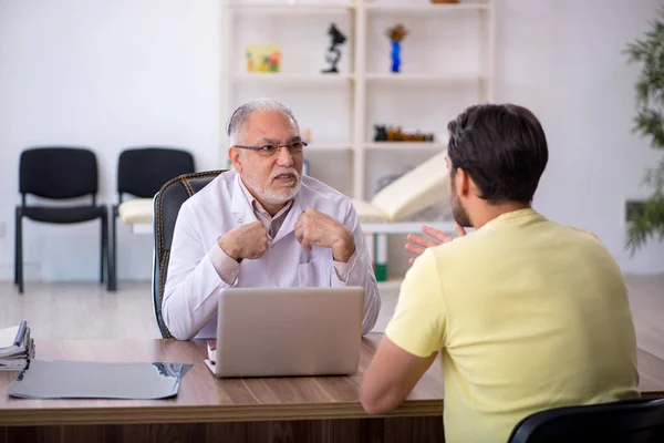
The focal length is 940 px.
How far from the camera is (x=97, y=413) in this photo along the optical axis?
154cm

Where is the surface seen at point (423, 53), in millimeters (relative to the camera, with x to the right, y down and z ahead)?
(653, -1200, 6695)

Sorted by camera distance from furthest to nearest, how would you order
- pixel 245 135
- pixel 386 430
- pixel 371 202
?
pixel 371 202
pixel 245 135
pixel 386 430

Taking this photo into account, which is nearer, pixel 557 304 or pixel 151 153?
pixel 557 304

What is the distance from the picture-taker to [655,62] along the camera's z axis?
253 inches

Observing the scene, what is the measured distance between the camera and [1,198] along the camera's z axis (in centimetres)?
639

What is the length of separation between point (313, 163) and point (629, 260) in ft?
8.04

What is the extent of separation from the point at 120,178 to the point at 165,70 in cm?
83

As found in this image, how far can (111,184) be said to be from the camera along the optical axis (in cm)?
647

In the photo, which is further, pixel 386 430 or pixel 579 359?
pixel 386 430

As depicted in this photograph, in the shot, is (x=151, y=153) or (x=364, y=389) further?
(x=151, y=153)

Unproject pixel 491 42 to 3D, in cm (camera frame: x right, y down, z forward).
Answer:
(111, -124, 650)

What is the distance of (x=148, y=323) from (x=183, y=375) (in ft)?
11.0

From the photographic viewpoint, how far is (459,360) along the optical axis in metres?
1.47

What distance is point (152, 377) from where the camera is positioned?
1.74 m

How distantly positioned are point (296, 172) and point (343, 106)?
435 cm

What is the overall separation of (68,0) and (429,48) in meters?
2.53

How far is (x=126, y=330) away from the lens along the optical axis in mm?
4828

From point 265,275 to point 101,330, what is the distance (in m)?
2.74

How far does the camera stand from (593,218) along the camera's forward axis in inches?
272

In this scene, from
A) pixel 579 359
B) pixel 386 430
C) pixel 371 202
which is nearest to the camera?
pixel 579 359

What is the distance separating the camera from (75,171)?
6.25 m

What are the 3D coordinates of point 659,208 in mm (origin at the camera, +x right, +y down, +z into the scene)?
(2191, -85, 6270)
